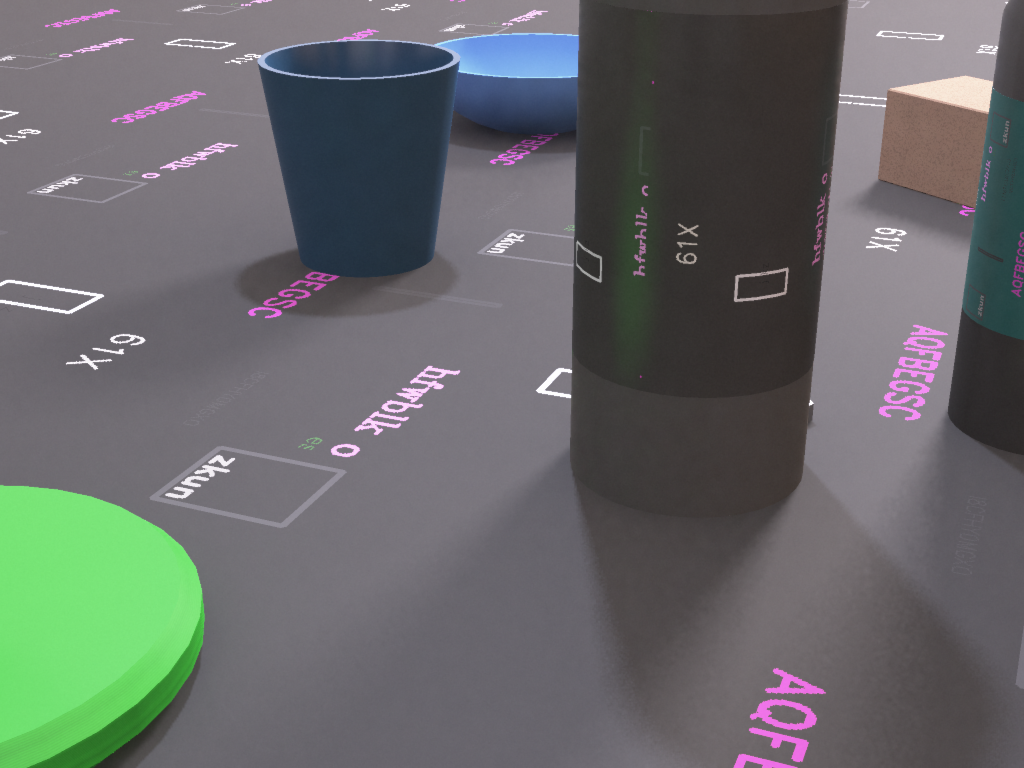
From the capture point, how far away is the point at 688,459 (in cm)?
42.8

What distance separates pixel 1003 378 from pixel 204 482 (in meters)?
0.262

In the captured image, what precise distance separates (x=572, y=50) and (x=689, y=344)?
56.7 cm

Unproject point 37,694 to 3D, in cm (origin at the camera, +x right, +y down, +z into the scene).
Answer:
(-10.7, 7.0, 32.4)

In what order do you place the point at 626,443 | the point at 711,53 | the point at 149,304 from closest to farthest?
the point at 711,53 < the point at 626,443 < the point at 149,304

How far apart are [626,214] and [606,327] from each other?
0.037m

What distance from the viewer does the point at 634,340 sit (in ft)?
1.376

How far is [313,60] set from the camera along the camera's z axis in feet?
2.155

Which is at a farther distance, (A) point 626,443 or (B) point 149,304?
(B) point 149,304

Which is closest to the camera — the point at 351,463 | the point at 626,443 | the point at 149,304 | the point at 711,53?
the point at 711,53

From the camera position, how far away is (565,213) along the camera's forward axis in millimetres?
722

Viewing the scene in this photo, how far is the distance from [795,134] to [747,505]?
0.376ft

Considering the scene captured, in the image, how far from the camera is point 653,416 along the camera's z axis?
16.76 inches

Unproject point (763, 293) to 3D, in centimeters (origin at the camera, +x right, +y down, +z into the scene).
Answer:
(7.2, -2.6, 41.0)

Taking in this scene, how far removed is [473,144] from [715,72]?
47.7cm

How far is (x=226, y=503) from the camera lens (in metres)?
0.443

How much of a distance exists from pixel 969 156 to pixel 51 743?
56.4cm

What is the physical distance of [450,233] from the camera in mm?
692

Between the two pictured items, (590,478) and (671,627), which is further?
(590,478)

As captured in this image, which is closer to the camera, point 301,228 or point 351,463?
point 351,463

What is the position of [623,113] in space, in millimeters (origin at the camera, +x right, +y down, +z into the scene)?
(31, -75, 397)

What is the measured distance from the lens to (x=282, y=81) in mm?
597

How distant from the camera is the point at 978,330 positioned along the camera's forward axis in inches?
18.72
